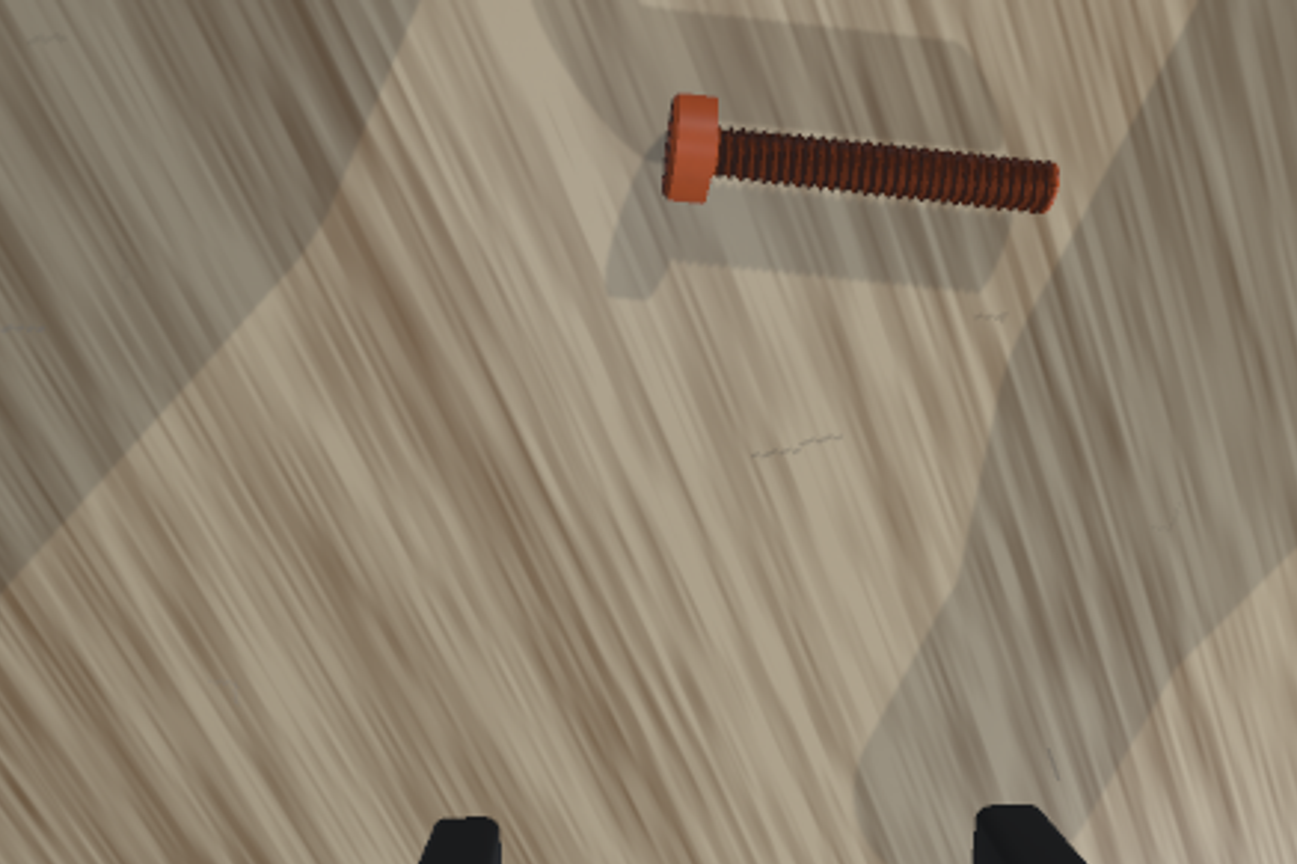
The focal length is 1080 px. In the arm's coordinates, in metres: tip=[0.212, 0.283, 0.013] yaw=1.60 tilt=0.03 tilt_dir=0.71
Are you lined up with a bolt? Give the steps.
Bolt: at (841, 164)
Spot straight below the gripper: (690, 650)
Error right in the picture ≈ 0.017 m
Error up in the picture ≈ 0.062 m
Picture right, in the arm's axes = (cos(yaw), sin(yaw)) = (cos(1.60), sin(1.60)) = (-0.029, 1.000)
Picture up, in the arm's axes = (-sin(yaw), cos(yaw)) = (-1.000, -0.029)
Move = error right × picture right + error up × picture up = 0.017 × (-0.029, 1.000) + 0.062 × (-1.000, -0.029) = (-0.062, 0.015) m
New position = tip + move = (0.212, 0.283) + (-0.062, 0.015) = (0.150, 0.298) m
Length of the move = √((-0.062)² + 0.015²) = 0.064 m
Lined up (within 0.02 m)? 0.064 ≥ 0.02, so no
